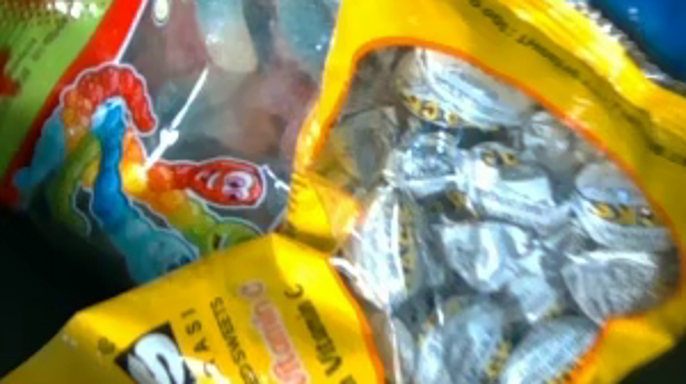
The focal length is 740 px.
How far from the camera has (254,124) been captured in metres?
0.18

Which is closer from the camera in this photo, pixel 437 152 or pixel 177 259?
pixel 437 152

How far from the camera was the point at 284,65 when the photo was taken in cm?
17.9

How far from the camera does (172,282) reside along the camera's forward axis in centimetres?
17.8

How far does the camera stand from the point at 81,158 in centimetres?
20.0

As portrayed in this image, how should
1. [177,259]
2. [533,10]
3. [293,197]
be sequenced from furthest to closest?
[177,259], [293,197], [533,10]

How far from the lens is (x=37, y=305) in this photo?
0.18m

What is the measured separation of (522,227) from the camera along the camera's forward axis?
5.84 inches

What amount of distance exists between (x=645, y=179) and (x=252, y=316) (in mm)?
89

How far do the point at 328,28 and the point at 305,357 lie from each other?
2.96 inches

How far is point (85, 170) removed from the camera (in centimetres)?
20.0

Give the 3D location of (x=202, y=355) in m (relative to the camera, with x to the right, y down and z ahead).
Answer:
(-0.030, 0.036, 0.167)

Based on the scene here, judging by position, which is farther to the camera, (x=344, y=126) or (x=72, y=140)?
(x=72, y=140)

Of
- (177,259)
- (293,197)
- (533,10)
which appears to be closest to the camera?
(533,10)

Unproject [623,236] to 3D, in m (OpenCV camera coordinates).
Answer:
(0.056, 0.009, 0.142)

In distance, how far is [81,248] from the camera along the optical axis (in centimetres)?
20.4

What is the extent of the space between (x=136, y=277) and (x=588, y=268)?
0.387 feet

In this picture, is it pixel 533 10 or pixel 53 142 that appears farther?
pixel 53 142

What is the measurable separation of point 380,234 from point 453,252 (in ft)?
0.05

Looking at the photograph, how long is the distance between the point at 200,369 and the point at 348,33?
0.08 metres

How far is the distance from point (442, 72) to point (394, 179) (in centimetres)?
2.4

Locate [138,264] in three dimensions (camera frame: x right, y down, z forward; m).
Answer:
(-0.053, 0.019, 0.200)

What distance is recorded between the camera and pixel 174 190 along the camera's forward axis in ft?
0.63
